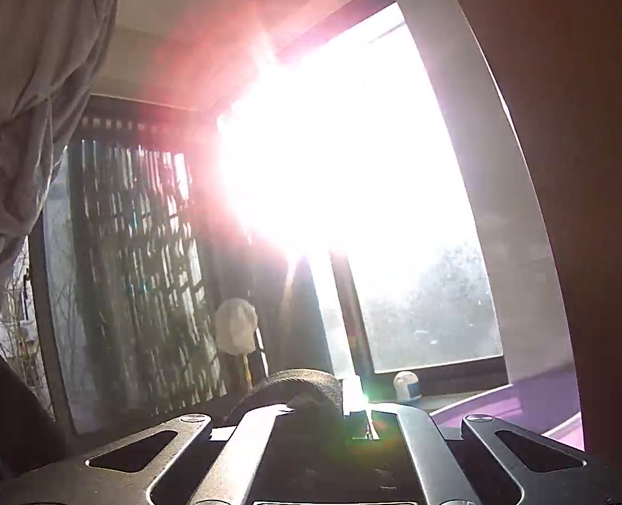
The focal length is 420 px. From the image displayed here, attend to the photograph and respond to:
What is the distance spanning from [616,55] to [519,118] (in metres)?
0.096

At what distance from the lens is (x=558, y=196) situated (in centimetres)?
26.8

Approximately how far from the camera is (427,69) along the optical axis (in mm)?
980

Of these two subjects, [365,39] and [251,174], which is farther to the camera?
[251,174]

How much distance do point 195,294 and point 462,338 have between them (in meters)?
0.956

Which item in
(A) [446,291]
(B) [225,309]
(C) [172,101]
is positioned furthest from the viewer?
(C) [172,101]

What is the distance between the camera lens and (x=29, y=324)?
3.544 feet

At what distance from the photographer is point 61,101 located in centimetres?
80.2

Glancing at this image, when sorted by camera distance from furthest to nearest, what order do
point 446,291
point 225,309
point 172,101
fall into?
point 172,101 → point 225,309 → point 446,291

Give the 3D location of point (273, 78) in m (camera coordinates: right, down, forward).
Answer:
(-0.150, -0.676, 1.556)

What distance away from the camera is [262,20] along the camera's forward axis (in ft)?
4.566

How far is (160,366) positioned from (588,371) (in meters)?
1.341

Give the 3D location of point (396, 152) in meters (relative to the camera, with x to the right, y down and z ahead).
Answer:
(0.243, -0.294, 1.196)

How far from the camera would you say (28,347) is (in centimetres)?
105.3

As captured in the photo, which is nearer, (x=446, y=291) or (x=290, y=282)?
(x=446, y=291)

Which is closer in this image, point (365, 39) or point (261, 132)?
point (365, 39)

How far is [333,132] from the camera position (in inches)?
53.23

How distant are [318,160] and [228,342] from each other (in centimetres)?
66.0

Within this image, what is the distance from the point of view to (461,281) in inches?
41.42

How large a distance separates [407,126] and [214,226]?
859 mm

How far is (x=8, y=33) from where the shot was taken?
691 millimetres

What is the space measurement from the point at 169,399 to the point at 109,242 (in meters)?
0.581

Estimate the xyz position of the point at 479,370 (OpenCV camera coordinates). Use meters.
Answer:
(0.421, 0.293, 0.980)
